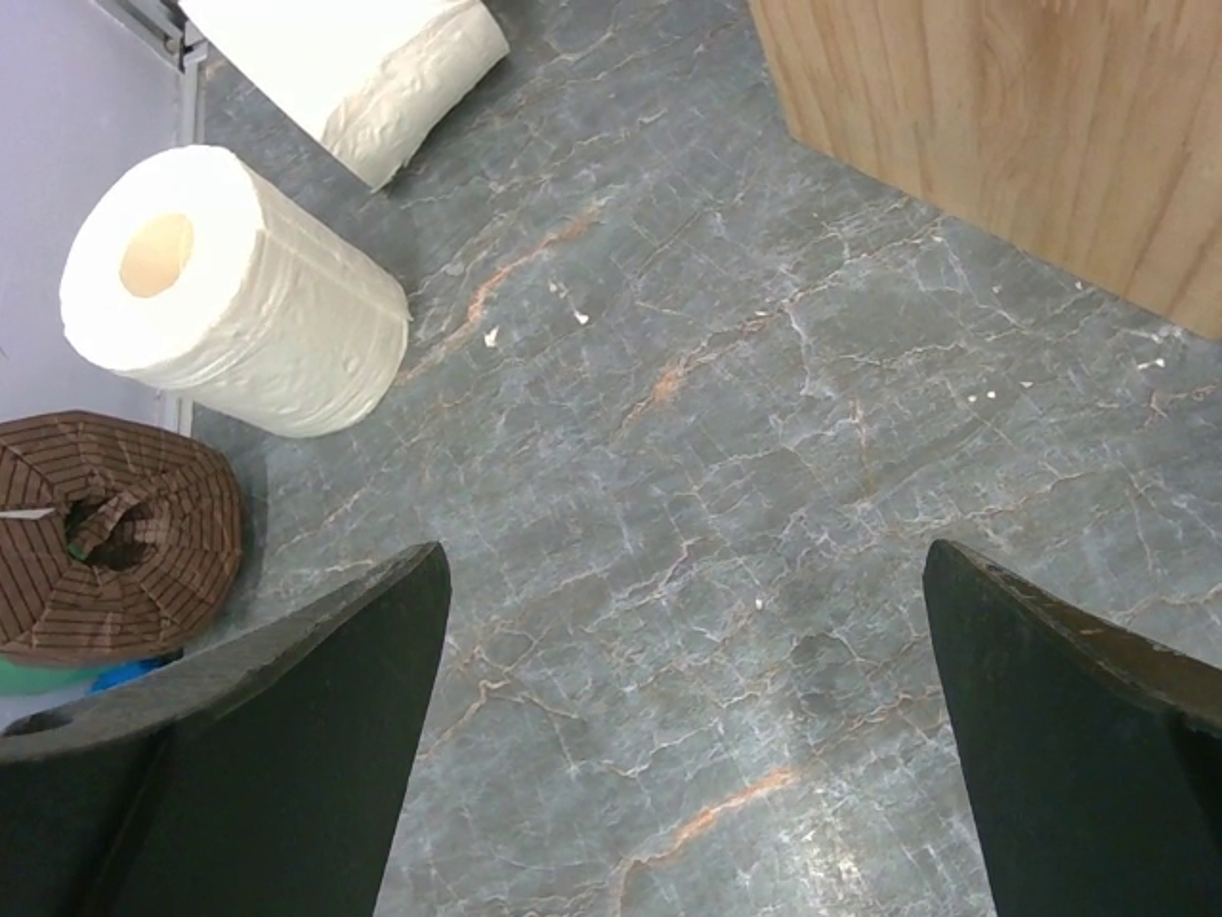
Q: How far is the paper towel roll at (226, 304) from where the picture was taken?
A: 31.8 cm
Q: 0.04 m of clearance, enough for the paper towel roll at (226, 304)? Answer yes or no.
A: No
